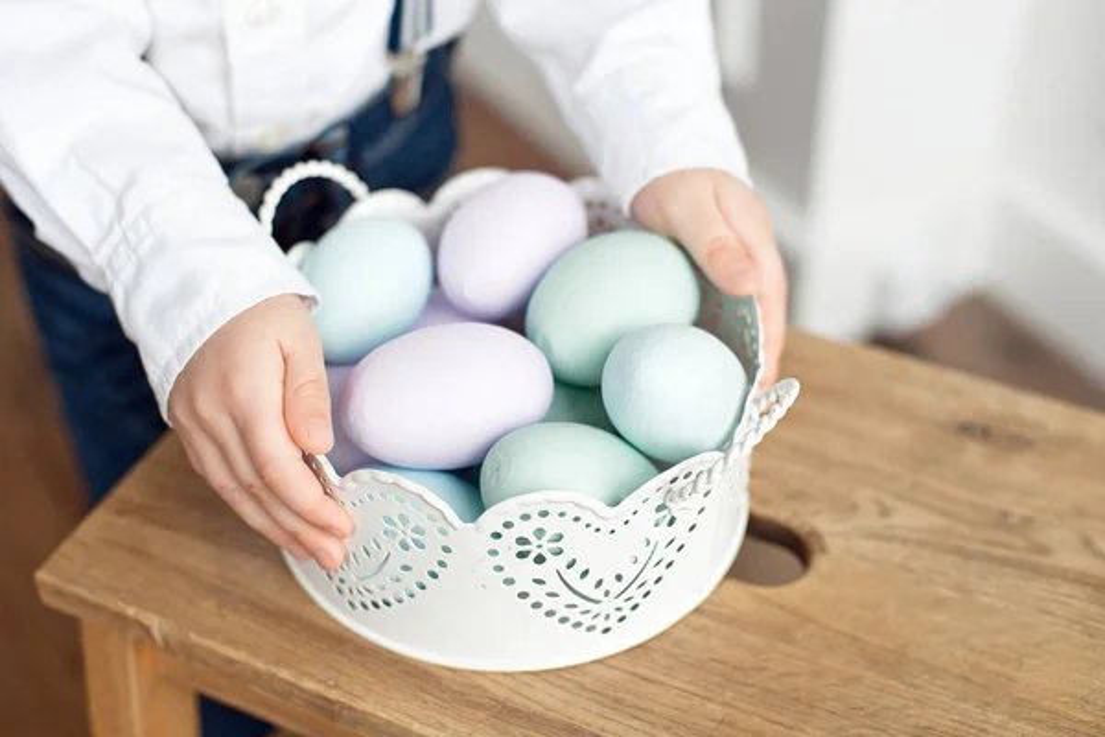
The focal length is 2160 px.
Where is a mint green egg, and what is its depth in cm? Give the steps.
Location: (562, 463)
Endpoints: (483, 465), (651, 463)
Apparent span = sqrt((651 - 483)^2 + (465 - 463)^2) = 168 px
Physical span: about 4.7 cm
Distance from the camera = focal length * physical span / apparent span = 2160 * 4.7 / 168 = 60.4 cm
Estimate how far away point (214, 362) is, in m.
0.613
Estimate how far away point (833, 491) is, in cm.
70.2
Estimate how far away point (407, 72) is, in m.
0.794
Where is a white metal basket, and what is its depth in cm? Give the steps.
Location: (536, 538)
Endpoints: (286, 561), (746, 476)
Apparent span = sqrt((746 - 286)^2 + (561 - 476)^2) = 468 px
Physical span: about 13.4 cm
Distance from the camera = focal length * physical span / apparent span = 2160 * 13.4 / 468 = 61.8 cm
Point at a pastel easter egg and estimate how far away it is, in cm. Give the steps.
Location: (444, 395)
Endpoints: (341, 421), (547, 369)
Apparent span = sqrt((547 - 341)^2 + (421 - 369)^2) = 212 px
Physical span: about 6.1 cm
Distance from the camera = focal length * physical span / apparent span = 2160 * 6.1 / 212 = 62.2 cm
